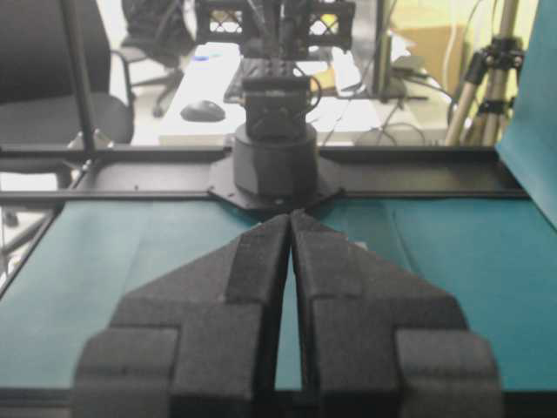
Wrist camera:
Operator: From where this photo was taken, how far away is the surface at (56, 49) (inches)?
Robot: I'd say 63 inches.
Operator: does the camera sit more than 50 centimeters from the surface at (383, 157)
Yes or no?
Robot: yes
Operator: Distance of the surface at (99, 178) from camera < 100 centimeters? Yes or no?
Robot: yes
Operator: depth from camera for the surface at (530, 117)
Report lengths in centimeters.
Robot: It's about 72 centimeters away.
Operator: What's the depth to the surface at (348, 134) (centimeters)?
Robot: The surface at (348, 134) sits about 153 centimeters away.
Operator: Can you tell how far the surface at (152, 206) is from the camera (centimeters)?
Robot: 70 centimeters, roughly.
